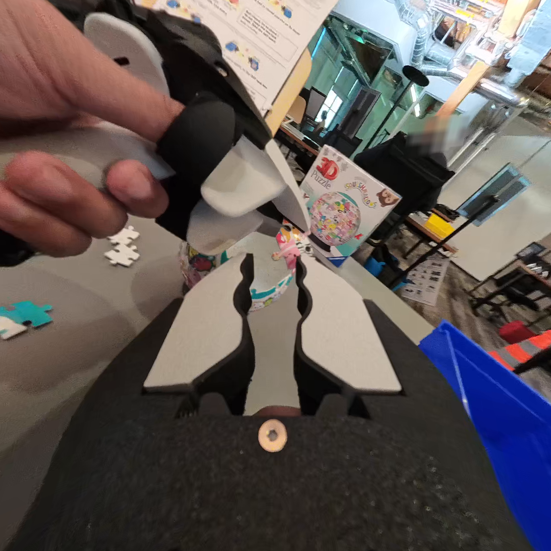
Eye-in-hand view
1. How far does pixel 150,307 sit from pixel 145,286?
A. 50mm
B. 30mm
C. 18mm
B
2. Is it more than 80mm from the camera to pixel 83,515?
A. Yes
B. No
B
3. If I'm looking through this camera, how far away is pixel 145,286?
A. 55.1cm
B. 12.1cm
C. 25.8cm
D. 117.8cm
C
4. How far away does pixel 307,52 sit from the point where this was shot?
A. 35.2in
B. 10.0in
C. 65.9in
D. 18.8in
D
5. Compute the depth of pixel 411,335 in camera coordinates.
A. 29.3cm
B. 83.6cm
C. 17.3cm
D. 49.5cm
D
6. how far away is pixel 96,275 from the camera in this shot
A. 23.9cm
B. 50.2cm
A
